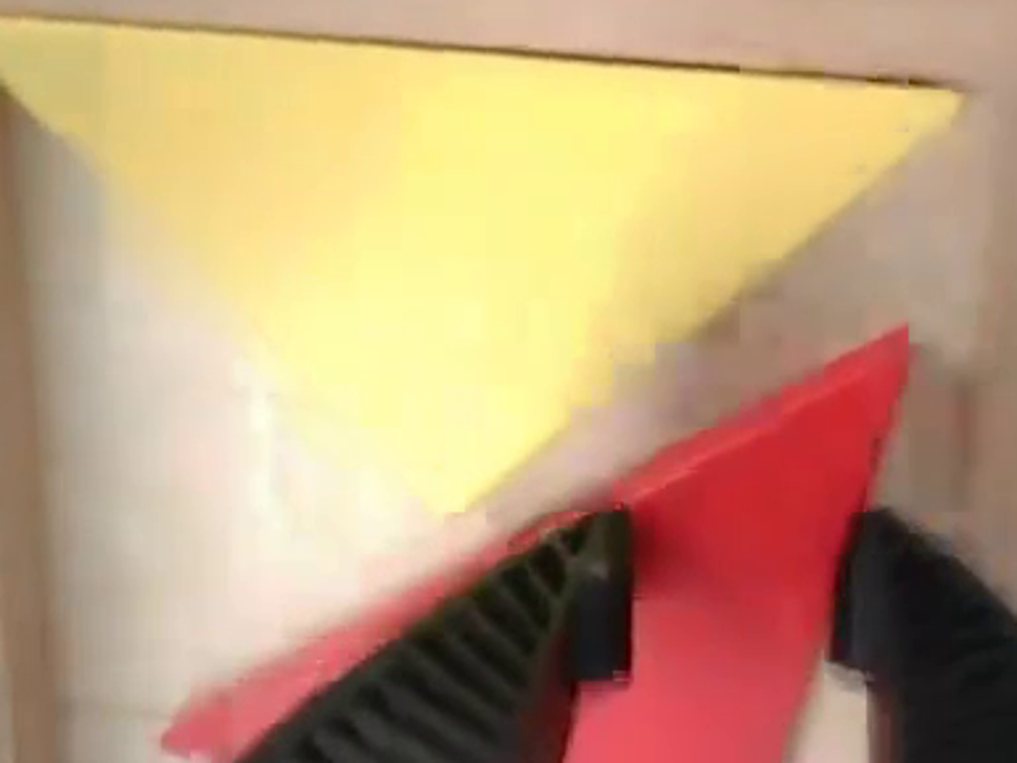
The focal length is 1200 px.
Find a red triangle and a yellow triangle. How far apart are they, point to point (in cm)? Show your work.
Red triangle: pixel (746, 508), depth ≈ 12.4 cm
Yellow triangle: pixel (447, 236), depth ≈ 12.2 cm
Difference in the image plane ≈ 4.1 cm
Depth difference = 12.4 - 12.2 = 0.2 cm
Total distance = √(difference in the image plane² + depth difference²) = √(4.1² + 0.2²) = 4.1 cm
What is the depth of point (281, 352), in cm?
12.8
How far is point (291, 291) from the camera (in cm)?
12.6
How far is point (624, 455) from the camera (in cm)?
12.9
